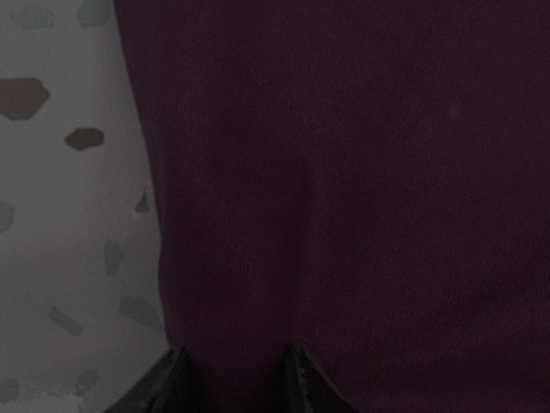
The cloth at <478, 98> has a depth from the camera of 6.5 inches.
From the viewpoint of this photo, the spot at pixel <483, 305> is 6.1 inches away.
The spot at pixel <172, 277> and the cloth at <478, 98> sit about 3.5 inches from each other.
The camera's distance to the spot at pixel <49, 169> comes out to 6.9 inches.
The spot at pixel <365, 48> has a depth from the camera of 6.5 inches.
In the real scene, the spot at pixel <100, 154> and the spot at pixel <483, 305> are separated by 4.3 inches, point to point.
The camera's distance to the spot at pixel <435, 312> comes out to 6.1 inches.
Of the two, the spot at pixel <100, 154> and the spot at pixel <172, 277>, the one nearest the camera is the spot at pixel <172, 277>.
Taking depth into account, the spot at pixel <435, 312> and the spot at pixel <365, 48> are 2.7 inches apart.
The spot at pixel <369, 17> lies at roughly 6.5 inches from the camera.
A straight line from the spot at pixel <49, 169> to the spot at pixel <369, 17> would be 3.7 inches long.
